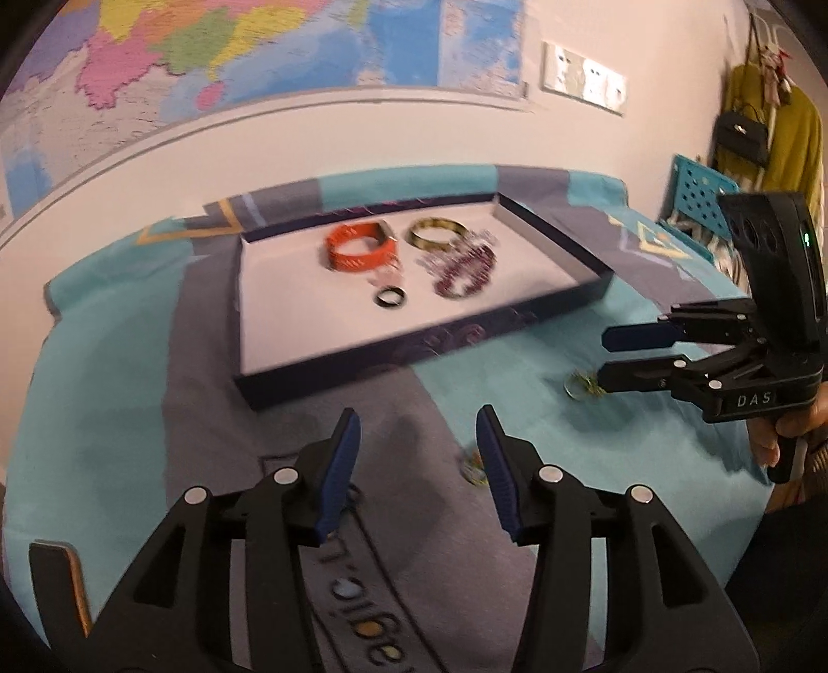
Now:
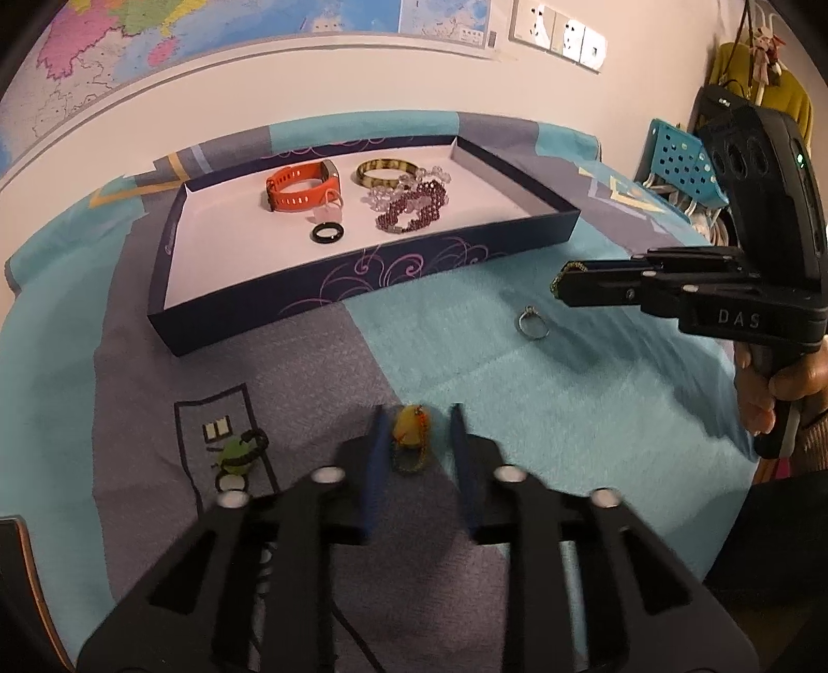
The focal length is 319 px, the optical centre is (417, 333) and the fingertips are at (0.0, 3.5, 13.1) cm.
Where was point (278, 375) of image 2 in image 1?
[359, 434]
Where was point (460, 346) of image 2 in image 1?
[516, 407]
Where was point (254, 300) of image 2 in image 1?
[333, 367]
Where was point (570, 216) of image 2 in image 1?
[606, 277]
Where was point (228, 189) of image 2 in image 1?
[284, 243]
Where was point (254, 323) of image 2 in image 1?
[330, 384]
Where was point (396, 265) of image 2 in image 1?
[458, 334]
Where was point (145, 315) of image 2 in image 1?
[227, 374]
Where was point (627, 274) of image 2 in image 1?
[660, 363]
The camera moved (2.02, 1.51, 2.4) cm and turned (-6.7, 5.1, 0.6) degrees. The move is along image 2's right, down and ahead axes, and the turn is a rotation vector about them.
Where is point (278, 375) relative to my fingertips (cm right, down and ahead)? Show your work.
Match in image 1: (359, 434)
Lens distortion: too large to triangulate
Depth ≈ 13.8 cm
Right of the camera ≈ -6.5 cm
Down from the camera ≈ 1.9 cm
From the fingertips = (right, down, depth) − fingertips = (-6.5, 1.9, 13.8) − (0.0, 3.5, 13.1) = (-6.5, -1.6, 0.7) cm
Between the fingers? no
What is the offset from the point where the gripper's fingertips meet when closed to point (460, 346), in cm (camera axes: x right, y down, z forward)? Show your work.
Match in image 1: (516, 407)
Lens distortion: too large to triangulate
Depth ≈ 15.9 cm
Right of the camera = (x − centre x) × depth ÷ focal length = (460 − 417) × 15.9 ÷ 319 = 2.1 cm
Down from the camera = (y − centre y) × depth ÷ focal length = (346 − 333) × 15.9 ÷ 319 = 0.6 cm
From the fingertips = (right, down, depth) − fingertips = (2.1, 0.6, 15.9) − (0.0, 3.5, 13.1) = (2.1, -2.9, 2.8) cm
Between the fingers? no
